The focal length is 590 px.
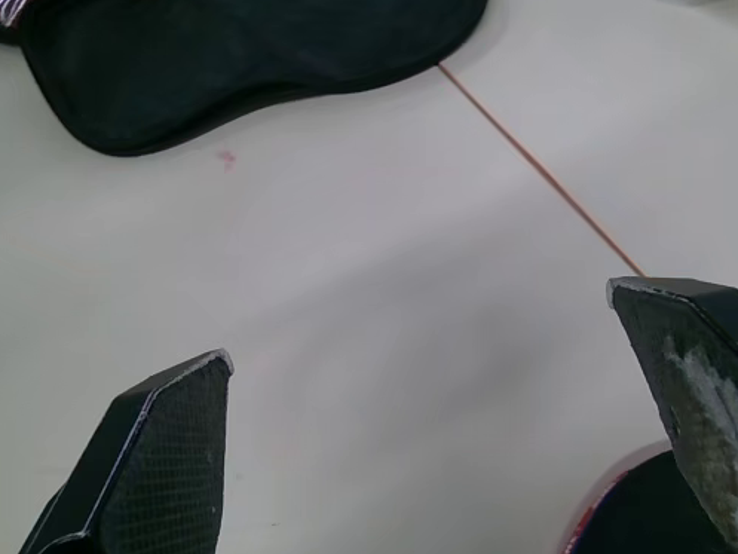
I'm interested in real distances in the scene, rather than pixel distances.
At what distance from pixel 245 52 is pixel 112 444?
11.90 inches

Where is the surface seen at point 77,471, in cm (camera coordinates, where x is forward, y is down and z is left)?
(6.4, 2.2, 3.3)

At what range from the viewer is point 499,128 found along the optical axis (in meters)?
0.338

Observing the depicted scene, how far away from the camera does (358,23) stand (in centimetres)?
35.4

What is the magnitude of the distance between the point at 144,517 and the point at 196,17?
33.6 centimetres

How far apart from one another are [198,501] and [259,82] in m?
0.277

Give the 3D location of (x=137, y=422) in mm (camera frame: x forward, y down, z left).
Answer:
(70, 18, 28)

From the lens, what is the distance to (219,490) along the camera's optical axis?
0.290 ft

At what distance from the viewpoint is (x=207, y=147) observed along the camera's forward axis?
0.298 meters

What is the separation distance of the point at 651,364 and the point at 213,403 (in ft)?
0.228

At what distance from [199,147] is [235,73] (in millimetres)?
53

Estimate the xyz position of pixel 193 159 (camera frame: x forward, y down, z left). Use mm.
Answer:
(292, -58, 87)

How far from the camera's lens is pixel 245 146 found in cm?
30.2

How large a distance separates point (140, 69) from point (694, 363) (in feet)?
1.039

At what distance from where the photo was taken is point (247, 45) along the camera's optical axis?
333 mm

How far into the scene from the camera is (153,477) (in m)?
0.069

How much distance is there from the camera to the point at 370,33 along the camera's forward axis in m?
0.350

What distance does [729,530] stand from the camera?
0.071m
